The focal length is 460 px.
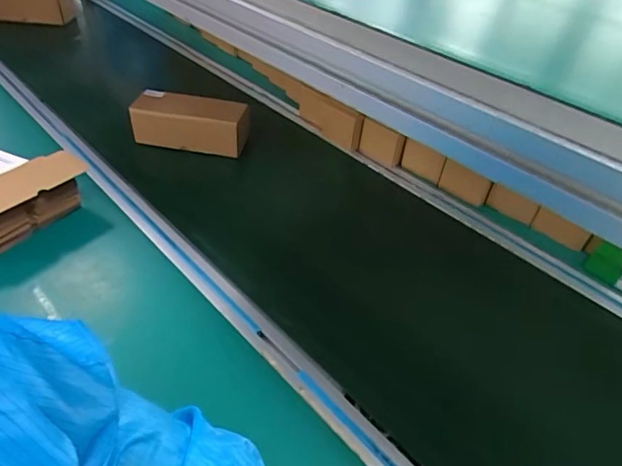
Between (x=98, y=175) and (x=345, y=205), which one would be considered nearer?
(x=98, y=175)

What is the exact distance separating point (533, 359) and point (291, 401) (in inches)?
20.31

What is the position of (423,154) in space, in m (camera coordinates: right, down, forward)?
(0.224, -0.156, 0.928)

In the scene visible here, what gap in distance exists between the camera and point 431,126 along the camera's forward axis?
31.7cm

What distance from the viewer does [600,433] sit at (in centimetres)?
80.6

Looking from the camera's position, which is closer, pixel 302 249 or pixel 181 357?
pixel 181 357

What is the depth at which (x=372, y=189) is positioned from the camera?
0.948 meters

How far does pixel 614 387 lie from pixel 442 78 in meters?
0.721

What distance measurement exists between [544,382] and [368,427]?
1.561ft

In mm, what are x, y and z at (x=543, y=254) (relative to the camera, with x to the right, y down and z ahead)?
(394, 36, 794)

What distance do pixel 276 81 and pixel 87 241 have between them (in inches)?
25.44

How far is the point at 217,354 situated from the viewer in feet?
2.014

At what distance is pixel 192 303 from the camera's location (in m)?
0.665

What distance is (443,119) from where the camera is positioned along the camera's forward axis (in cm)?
30.9

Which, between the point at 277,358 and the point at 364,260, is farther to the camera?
the point at 364,260

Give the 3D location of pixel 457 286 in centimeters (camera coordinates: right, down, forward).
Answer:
(27.3, 10.0, 87.0)

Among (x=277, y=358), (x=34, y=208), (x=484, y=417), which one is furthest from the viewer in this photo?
(x=484, y=417)

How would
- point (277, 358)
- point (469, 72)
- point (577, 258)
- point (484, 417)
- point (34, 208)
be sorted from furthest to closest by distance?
point (484, 417) → point (577, 258) → point (34, 208) → point (277, 358) → point (469, 72)

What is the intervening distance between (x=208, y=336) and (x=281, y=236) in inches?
15.69

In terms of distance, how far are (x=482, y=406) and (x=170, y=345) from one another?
0.634 metres

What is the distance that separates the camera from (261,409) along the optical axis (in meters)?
0.575

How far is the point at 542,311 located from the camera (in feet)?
2.647

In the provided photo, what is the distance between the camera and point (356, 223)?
92.2cm
